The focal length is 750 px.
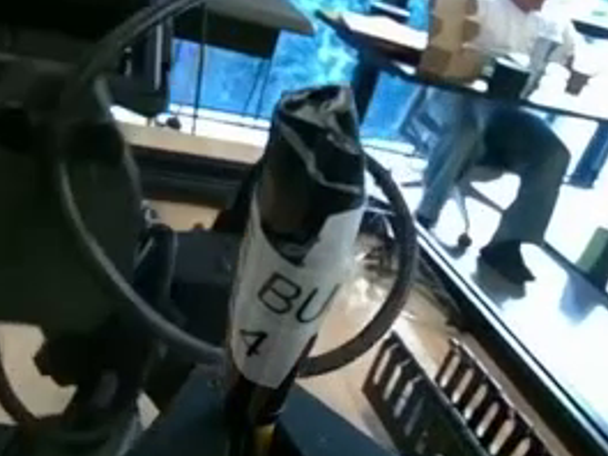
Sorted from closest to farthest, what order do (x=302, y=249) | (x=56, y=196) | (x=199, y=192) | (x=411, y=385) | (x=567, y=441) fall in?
(x=302, y=249) < (x=56, y=196) < (x=411, y=385) < (x=567, y=441) < (x=199, y=192)

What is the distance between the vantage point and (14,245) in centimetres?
20.2

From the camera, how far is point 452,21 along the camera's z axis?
90.77 inches

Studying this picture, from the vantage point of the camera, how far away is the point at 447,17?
230.5 centimetres

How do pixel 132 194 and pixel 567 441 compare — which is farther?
pixel 567 441

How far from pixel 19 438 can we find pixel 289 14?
0.800 m

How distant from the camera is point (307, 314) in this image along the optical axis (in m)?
0.078

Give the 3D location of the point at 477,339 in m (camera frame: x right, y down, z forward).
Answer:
(0.130, 0.087, 0.604)

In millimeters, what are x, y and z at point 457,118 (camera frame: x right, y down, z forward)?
(490, -358, 2635)

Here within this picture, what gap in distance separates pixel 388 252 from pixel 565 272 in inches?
114.57

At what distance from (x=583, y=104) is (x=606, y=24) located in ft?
5.371

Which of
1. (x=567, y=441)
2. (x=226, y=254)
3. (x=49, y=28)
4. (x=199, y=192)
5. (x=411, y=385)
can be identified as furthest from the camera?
(x=199, y=192)

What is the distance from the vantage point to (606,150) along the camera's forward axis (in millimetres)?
3664

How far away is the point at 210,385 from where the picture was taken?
0.307ft

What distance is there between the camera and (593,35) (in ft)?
13.119

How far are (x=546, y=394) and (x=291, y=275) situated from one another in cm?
50.6

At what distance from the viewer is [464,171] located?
2.659 meters

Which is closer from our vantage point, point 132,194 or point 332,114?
point 332,114

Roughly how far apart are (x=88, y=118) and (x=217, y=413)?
0.139m

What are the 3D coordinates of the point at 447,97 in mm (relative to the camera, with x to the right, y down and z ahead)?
(456, -424, 2610)

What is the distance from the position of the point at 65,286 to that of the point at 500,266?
294.8cm

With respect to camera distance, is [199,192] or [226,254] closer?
[226,254]

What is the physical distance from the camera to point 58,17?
0.259 m
